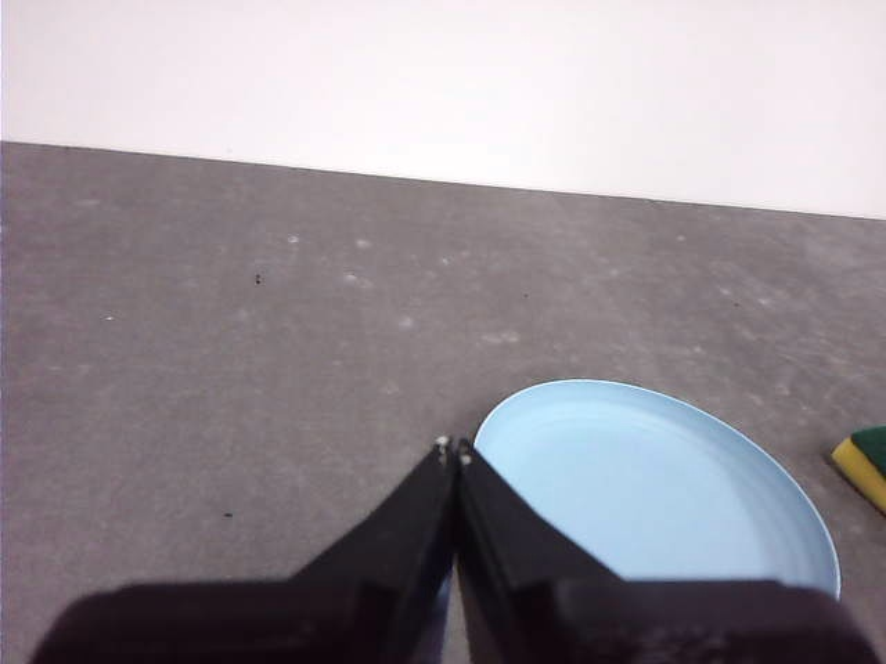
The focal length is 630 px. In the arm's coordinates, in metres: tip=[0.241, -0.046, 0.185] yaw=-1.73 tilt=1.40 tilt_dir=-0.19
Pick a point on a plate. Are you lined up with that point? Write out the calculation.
Plate: at (665, 486)
Where the gripper would land if lowered vertically: below the picture
Error right in the picture ≈ 0.157 m
Error up in the picture ≈ 0.191 m
Picture right, in the arm's axes = (cos(yaw), sin(yaw)) = (cos(-1.73), sin(-1.73)) = (-0.159, -0.987)
Picture up, in the arm's axes = (-sin(yaw), cos(yaw)) = (0.987, -0.159)
Move = error right × picture right + error up × picture up = 0.157 × (-0.159, -0.987) + 0.191 × (0.987, -0.159) = (0.164, -0.185) m
Target = tip + move = (0.241, -0.046) + (0.164, -0.185) = (0.405, -0.231) m
Length of the move = √(0.164² + (-0.185)²) = 0.247 m
Lined up (within 0.02 m)? 0.247 ≥ 0.02, so no
